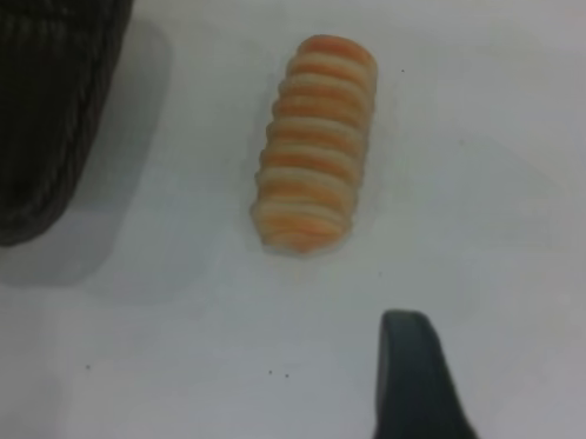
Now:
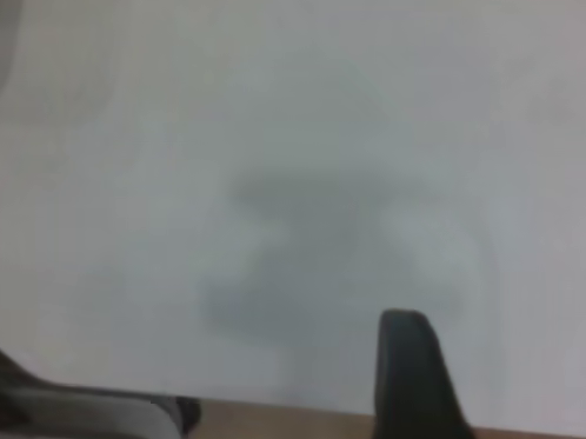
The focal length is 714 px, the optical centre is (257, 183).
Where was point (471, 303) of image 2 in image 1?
out of view
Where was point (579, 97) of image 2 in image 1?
out of view
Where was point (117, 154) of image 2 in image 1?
[208, 333]
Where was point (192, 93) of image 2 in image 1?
[288, 275]
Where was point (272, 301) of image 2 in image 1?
out of view
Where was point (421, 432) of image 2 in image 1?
on the gripper
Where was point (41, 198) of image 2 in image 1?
[126, 376]
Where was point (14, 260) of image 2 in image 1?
out of view
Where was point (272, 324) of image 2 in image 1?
out of view
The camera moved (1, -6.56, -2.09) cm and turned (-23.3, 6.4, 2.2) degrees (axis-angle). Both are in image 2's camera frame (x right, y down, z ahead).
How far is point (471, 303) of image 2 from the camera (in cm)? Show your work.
Same point in image 1: out of view, so can't triangulate
Depth by eye ≈ 46.4 cm
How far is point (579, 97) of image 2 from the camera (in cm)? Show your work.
Same point in image 1: out of view, so can't triangulate
Depth by eye ≈ 47.0 cm
